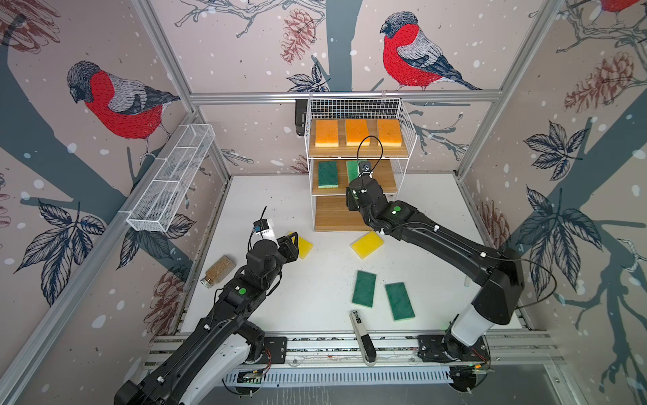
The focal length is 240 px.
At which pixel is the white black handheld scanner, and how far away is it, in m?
(368, 353), 0.692 m
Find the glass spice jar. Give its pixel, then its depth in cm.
(222, 267), 87.8 cm
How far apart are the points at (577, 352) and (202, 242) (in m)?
1.312
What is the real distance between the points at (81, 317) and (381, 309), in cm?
81.1
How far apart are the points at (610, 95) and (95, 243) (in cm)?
126.6
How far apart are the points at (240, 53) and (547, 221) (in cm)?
113.8
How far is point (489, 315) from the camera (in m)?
0.471
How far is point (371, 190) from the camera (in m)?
0.571
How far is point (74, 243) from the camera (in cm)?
54.7
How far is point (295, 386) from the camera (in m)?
0.690
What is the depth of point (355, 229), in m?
1.015
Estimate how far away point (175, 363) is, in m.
0.433
